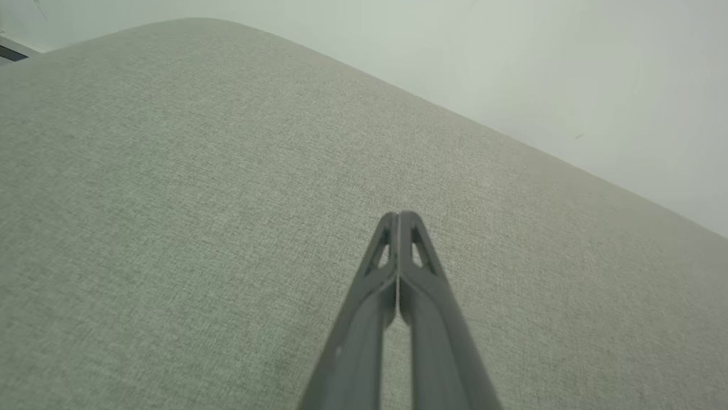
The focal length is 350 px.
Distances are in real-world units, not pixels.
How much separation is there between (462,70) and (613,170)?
0.336 metres

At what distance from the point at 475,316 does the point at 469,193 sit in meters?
0.114

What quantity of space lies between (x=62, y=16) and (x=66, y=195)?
2.356 feet

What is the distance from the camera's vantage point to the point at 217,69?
0.324 metres

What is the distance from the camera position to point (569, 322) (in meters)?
0.215

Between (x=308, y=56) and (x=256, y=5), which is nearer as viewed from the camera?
(x=308, y=56)

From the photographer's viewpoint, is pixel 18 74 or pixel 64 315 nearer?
pixel 64 315

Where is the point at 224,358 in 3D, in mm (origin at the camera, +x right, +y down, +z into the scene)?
(-60, 67, 154)

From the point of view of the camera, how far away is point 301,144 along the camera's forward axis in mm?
267

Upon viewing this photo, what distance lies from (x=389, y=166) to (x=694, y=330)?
0.906ft

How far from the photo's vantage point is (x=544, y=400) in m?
0.175

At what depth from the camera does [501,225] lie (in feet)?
0.866

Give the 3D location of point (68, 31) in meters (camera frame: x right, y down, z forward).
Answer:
(-0.561, -0.330, 0.684)

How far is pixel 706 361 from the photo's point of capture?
223 millimetres

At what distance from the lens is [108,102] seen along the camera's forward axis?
252mm

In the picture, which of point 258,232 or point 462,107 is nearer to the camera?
point 258,232

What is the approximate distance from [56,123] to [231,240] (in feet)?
0.470

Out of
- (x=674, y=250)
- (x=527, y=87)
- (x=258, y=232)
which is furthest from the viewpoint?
(x=527, y=87)

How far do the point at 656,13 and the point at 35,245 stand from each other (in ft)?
2.328

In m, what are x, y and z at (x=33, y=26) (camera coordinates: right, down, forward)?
(-0.639, -0.346, 0.693)

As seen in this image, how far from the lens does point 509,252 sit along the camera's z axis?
24.4 centimetres

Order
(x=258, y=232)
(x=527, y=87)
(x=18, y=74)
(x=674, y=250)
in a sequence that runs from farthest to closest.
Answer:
1. (x=527, y=87)
2. (x=674, y=250)
3. (x=18, y=74)
4. (x=258, y=232)

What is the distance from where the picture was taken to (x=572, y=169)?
41.4 centimetres
